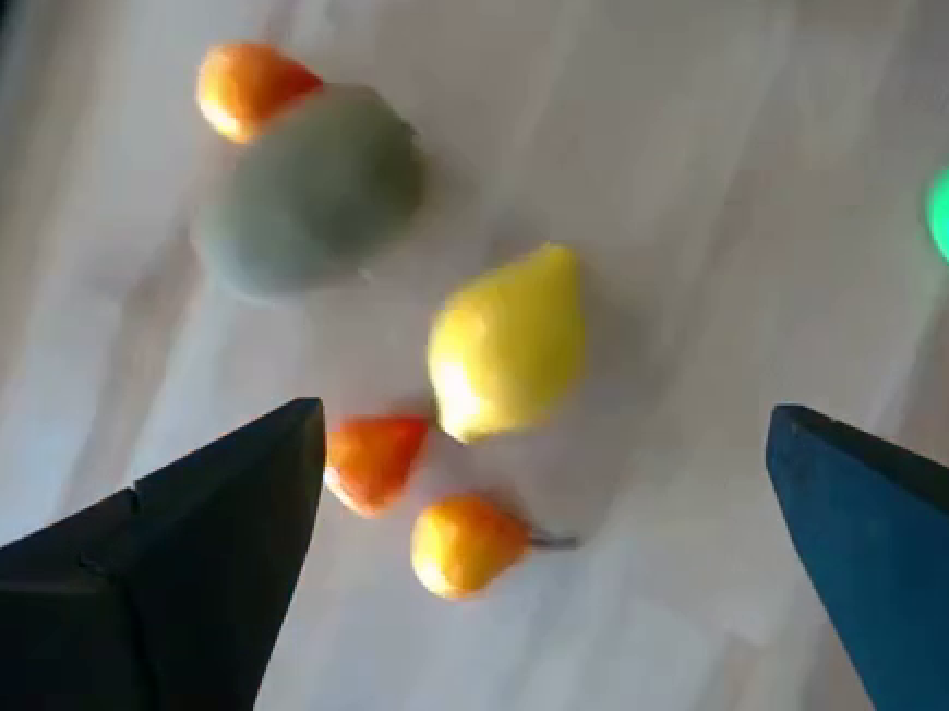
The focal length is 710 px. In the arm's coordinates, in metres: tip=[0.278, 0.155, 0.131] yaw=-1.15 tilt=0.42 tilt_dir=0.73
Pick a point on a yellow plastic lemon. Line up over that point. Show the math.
Yellow plastic lemon: at (507, 339)
Going straight down, the gripper lands at: (568, 402)
Offset right in the picture ≈ -0.015 m
Offset up in the picture ≈ 0.020 m
Picture right, in the arm's axes = (cos(yaw), sin(yaw)) = (cos(-1.15), sin(-1.15)) = (0.408, -0.913)
Picture up, in the arm's axes = (-sin(yaw), cos(yaw)) = (0.913, 0.408)
Move = offset right × picture right + offset up × picture up = -0.015 × (0.408, -0.913) + 0.020 × (0.913, 0.408) = (0.012, 0.022) m
Target = tip + move = (0.278, 0.155) + (0.012, 0.022) = (0.290, 0.177) m
Length of the move = √(0.012² + 0.022²) = 0.025 m
Lined up before moving (within 0.02 m)? 0.025 ≥ 0.02, so no
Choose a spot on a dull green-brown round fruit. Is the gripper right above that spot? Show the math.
Dull green-brown round fruit: at (308, 221)
Going straight down, the gripper lands at: (568, 402)
Offset right in the picture ≈ -0.068 m
Offset up in the picture ≈ 0.051 m
Picture right, in the arm's axes = (cos(yaw), sin(yaw)) = (cos(-1.15), sin(-1.15)) = (0.408, -0.913)
Picture up, in the arm's axes = (-sin(yaw), cos(yaw)) = (0.913, 0.408)
Move = offset right × picture right + offset up × picture up = -0.068 × (0.408, -0.913) + 0.051 × (0.913, 0.408) = (0.019, 0.083) m
Target = tip + move = (0.278, 0.155) + (0.019, 0.083) = (0.297, 0.238) m
Length of the move = √(0.019² + 0.083²) = 0.085 m
Lined up (within 0.02 m)? 0.085 ≥ 0.02, so no
